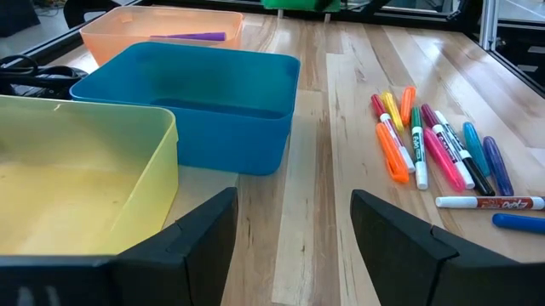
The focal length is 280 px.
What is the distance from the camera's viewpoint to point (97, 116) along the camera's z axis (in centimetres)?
22.1

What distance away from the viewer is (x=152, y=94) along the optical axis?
0.34m

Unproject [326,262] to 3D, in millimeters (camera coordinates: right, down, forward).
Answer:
(37, 77, 198)

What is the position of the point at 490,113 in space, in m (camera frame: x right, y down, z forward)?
(0.293, -0.057, 0.370)

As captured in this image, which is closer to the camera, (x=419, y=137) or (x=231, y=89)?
(x=419, y=137)

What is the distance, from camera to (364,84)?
0.41m

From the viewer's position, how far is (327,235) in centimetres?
21.5

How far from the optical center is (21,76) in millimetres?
283

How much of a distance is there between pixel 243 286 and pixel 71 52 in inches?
18.18

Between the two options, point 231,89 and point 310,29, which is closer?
point 231,89

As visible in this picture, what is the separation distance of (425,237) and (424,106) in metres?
0.34

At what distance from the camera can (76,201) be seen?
228 millimetres

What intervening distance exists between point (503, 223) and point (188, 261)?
0.879ft

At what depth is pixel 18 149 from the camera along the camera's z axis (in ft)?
0.81

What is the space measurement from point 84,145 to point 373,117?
12.27 inches

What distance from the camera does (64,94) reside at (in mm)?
292

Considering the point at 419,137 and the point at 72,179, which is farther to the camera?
the point at 419,137

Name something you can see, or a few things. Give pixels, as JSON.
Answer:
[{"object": "blue bin", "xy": [205, 111]}]
